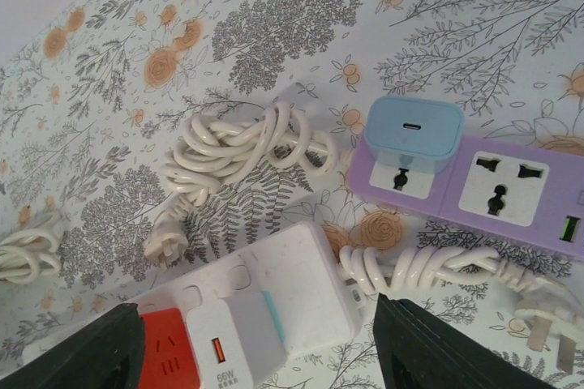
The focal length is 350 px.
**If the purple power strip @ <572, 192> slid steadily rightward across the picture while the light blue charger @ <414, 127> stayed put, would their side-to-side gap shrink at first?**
no

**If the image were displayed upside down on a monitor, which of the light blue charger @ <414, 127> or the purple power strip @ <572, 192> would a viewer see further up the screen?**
the purple power strip

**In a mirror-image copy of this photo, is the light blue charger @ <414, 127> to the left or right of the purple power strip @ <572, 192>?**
right

